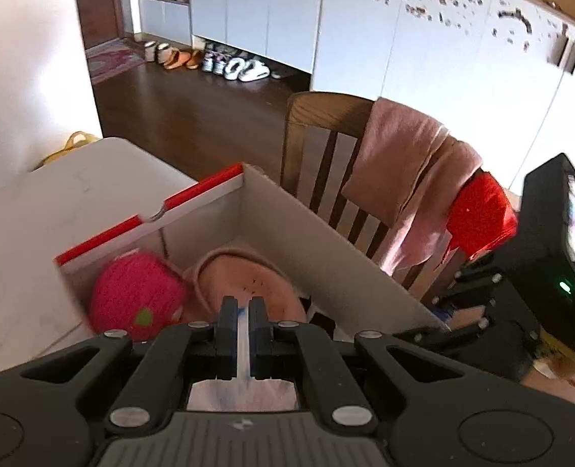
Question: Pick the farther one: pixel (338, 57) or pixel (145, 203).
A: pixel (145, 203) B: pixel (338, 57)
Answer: B

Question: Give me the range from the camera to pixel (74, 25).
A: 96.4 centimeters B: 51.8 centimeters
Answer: A

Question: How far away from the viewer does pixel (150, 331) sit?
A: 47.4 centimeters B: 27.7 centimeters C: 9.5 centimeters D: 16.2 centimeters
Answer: B

